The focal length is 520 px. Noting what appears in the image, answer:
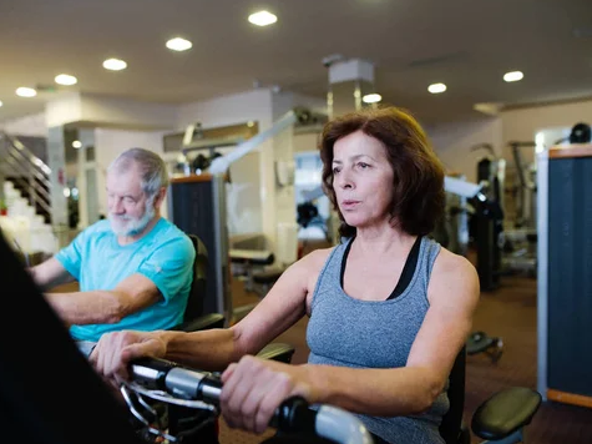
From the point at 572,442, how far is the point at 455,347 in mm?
1757

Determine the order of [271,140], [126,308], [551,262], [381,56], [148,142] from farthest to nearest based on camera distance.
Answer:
1. [148,142]
2. [271,140]
3. [381,56]
4. [551,262]
5. [126,308]

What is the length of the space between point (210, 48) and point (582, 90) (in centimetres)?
625

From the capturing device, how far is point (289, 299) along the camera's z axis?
133 cm

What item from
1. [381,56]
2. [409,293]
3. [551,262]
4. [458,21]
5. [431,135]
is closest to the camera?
[409,293]

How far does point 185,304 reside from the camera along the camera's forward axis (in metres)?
1.78

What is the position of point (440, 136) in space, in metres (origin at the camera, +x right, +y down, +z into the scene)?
(2.98, -1.76, 10.85)

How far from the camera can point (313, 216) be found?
5.66 m

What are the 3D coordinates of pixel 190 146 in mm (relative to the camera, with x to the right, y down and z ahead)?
(-1341, -952, 6522)

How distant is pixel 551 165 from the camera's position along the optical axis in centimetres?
263

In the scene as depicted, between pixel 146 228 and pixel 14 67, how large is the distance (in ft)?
15.4

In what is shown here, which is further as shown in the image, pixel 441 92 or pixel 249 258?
pixel 441 92

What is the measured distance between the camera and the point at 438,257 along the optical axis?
3.89 ft

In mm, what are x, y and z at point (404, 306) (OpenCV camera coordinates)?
(231, 180, 1112)

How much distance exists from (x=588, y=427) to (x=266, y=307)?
6.49 ft

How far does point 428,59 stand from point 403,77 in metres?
0.86

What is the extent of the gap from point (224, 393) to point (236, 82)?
632 cm

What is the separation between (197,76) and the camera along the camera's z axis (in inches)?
242

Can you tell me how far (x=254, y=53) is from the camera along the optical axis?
5200mm

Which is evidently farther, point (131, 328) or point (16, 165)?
point (16, 165)

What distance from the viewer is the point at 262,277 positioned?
12.9 feet

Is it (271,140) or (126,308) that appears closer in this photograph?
(126,308)

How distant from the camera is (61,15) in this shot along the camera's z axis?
3906 millimetres
